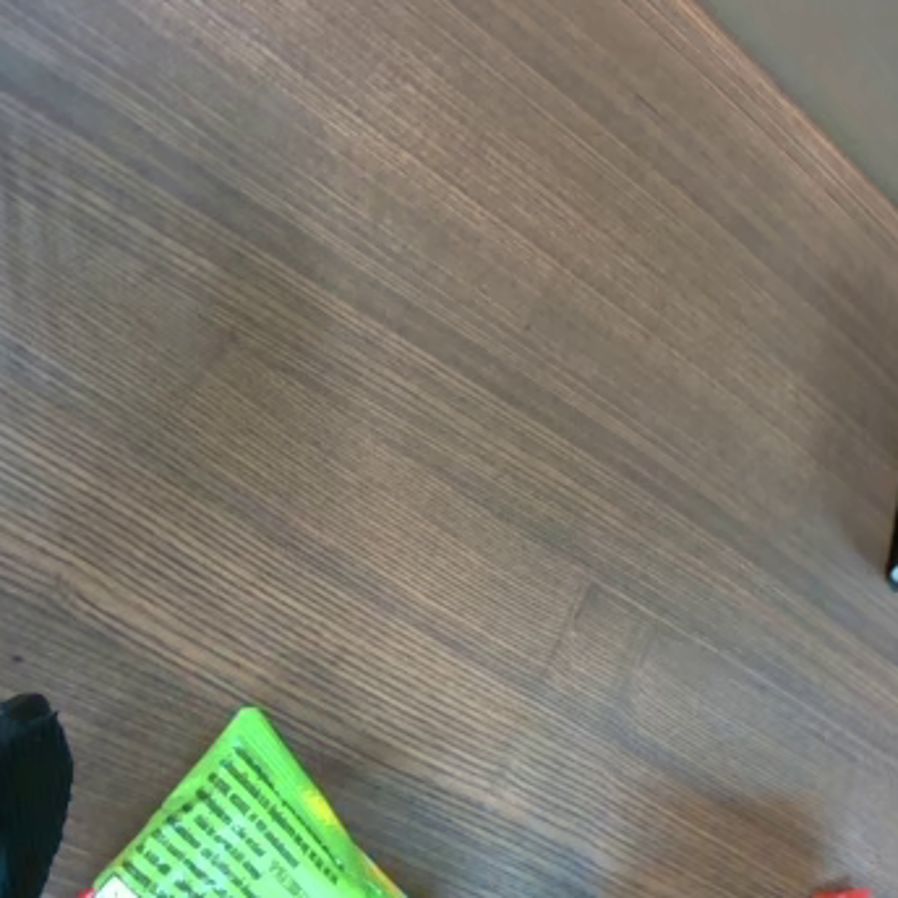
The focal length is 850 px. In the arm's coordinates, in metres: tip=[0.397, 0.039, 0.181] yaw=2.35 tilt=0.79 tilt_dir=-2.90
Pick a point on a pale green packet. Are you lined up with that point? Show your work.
Pale green packet: pixel (244, 844)
Where the gripper would land if lowered straight down: (203, 657)
Gap right in the image ~ 0.009 m
Gap up in the image ~ -0.049 m
Image right, in the arm's axes = (cos(yaw), sin(yaw)) = (cos(2.35), sin(2.35)) = (-0.703, 0.711)
Image up, in the arm's axes = (-sin(yaw), cos(yaw)) = (-0.711, -0.703)
Move = gap right * image right + gap up * image up = 0.009 * (-0.703, 0.711) + (-0.049) * (-0.711, -0.703) = (0.029, 0.041) m
Goal = tip + move = (0.397, 0.039) + (0.029, 0.041) = (0.426, 0.080) m
Length of the move = sqrt(0.029**2 + 0.041**2) = 0.050 m
Lined up (within 0.02 m)? 0.050 >= 0.02, so no
